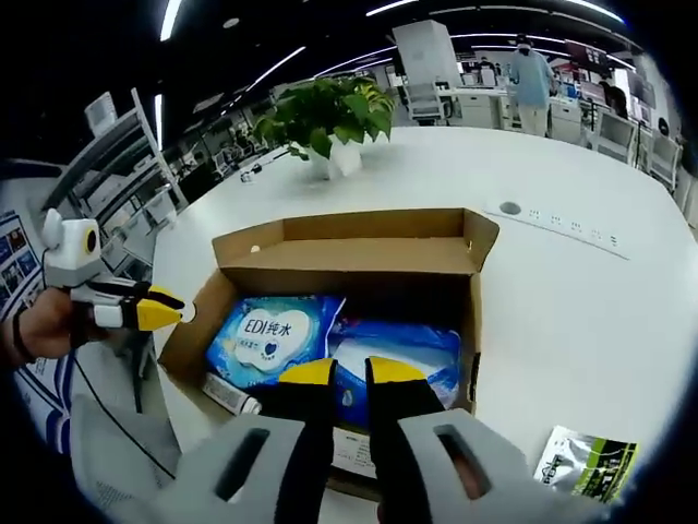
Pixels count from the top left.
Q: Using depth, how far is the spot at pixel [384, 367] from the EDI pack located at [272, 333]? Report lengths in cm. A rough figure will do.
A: 16
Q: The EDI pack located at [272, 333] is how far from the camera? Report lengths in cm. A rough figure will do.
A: 22
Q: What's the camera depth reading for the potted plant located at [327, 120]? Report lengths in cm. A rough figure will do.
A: 47
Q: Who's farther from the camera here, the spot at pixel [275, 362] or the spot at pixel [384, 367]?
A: spot at pixel [275, 362]
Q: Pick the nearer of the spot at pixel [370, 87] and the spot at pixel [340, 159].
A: spot at pixel [370, 87]
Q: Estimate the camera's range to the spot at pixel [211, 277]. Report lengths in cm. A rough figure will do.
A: 26
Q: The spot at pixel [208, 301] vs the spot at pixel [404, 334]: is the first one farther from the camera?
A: yes
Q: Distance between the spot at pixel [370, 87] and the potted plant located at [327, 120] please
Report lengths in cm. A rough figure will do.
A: 15
